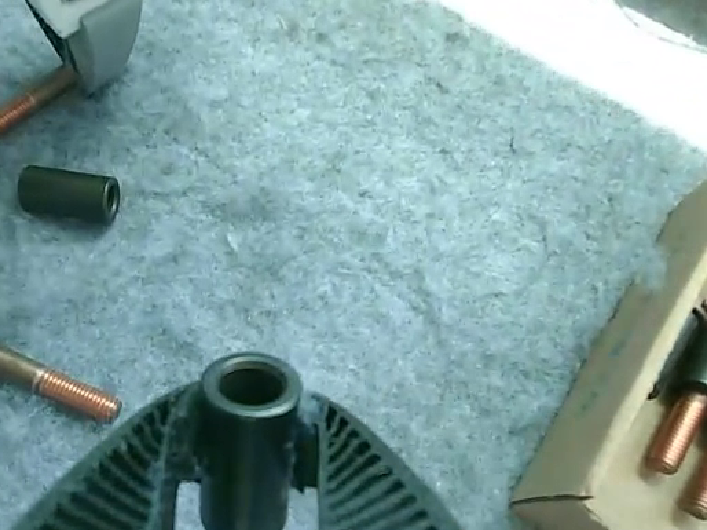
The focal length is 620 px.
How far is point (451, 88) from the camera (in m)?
0.281
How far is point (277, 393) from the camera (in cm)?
11.9
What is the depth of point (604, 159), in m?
0.271
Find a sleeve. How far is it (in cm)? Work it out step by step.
Position in the image: (246, 438)
Opposite edges: (193, 449), (299, 449)
Span in pixels = 299 - 193 = 106 px
Actual span ≈ 2.0 cm
Distance = focal length · actual span / span in pixels = 620 · 2.0 / 106 = 11.7 cm
